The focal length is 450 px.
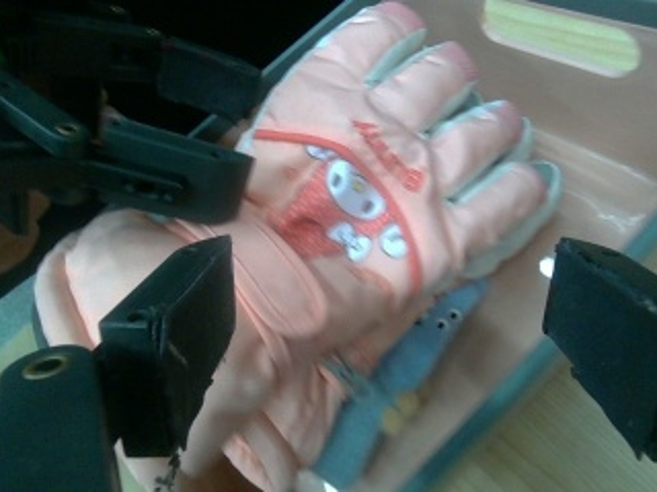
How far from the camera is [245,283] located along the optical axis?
0.13 m

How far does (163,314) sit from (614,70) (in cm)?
21.0

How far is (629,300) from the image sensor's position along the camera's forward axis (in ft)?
0.23

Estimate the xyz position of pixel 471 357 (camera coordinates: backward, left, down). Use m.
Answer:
(-0.202, -0.066, 0.051)

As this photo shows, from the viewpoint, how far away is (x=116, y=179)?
0.398ft

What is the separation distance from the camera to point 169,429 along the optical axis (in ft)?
0.23

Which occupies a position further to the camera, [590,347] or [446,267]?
[446,267]

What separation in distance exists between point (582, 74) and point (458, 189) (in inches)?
3.92

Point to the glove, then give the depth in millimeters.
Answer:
[364, 193], 154 millimeters

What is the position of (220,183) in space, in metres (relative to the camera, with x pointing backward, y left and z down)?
(-0.127, 0.030, -0.018)

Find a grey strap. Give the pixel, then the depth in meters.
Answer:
[395, 378], 0.188 meters

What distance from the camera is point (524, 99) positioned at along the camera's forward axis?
0.24 meters

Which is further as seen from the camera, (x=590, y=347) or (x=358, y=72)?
(x=358, y=72)

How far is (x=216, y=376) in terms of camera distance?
12.5 cm

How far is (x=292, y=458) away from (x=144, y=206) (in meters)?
0.09

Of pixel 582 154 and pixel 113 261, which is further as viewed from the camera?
pixel 582 154

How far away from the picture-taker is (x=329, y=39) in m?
0.18

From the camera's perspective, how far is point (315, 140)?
158mm

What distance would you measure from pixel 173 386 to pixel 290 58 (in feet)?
0.67
